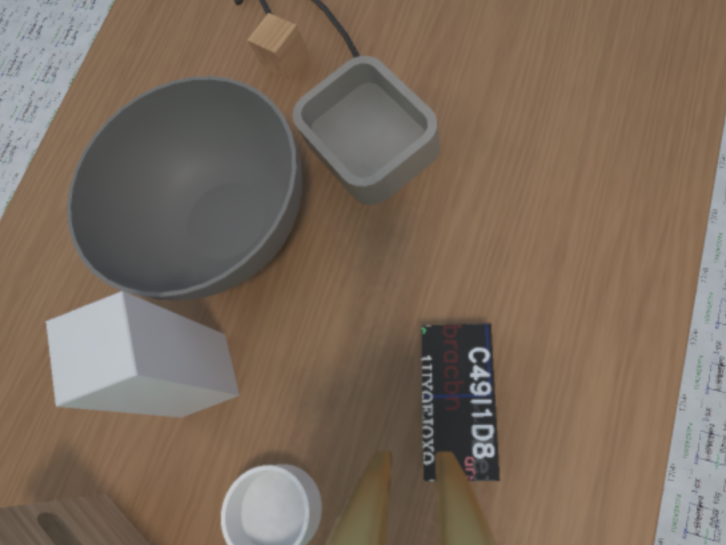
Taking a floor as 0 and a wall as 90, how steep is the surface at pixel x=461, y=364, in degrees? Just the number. 0
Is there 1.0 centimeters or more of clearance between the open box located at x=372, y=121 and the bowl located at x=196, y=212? yep
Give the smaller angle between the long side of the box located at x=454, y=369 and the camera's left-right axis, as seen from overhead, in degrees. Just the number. 89
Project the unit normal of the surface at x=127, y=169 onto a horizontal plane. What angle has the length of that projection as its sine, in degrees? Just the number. 63
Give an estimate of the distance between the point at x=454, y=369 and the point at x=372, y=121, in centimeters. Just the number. 21.7
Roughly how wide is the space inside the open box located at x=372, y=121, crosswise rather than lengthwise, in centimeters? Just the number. 7.0
